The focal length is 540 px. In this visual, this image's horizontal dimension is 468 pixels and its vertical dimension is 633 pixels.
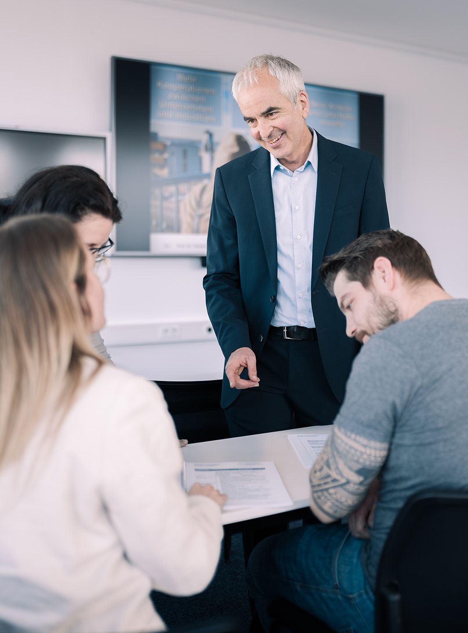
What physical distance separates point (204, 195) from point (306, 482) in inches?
101

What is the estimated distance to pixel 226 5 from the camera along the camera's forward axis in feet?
11.6

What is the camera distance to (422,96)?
14.2 feet

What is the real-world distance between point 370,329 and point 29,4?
9.74ft

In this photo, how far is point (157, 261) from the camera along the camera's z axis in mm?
3611

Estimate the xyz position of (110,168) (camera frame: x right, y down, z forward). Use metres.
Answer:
(-0.76, -0.91, 3.33)

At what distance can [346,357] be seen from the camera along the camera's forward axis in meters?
1.89

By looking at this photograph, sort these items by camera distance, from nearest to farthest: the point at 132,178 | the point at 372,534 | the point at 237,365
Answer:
the point at 372,534 → the point at 237,365 → the point at 132,178

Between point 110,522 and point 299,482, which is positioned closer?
point 110,522

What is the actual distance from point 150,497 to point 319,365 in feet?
3.79

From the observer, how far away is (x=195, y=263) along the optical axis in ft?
12.2

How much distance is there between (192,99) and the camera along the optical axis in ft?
11.5

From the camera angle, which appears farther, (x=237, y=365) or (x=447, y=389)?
(x=237, y=365)

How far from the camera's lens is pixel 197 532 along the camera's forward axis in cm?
94

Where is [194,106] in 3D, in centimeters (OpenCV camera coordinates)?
(-26, -136, 351)

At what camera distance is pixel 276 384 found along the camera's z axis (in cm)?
191

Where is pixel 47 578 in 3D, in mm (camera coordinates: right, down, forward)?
(-286, 403, 832)

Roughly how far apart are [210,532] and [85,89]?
3035 mm

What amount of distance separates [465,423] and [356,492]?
0.25 meters

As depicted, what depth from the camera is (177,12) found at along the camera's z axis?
11.4 feet

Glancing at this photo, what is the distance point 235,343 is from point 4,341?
1.07 meters

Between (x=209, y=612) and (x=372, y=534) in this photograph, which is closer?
(x=372, y=534)

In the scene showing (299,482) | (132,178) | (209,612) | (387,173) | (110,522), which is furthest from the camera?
(387,173)
